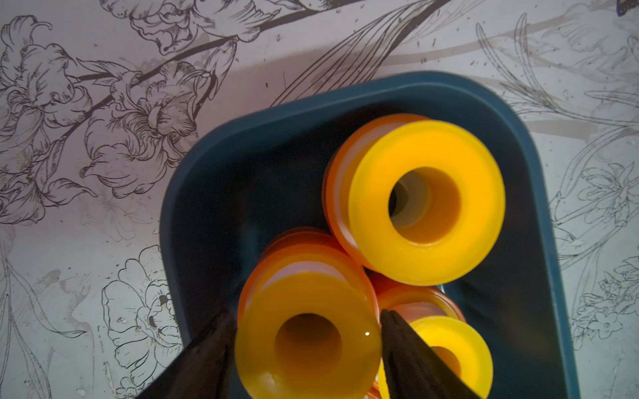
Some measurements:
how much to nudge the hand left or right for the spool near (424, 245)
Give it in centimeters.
4.5 cm to the right, more or less.

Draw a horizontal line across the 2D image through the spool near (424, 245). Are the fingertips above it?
No.

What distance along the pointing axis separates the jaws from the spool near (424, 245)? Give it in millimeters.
Still 7 mm.

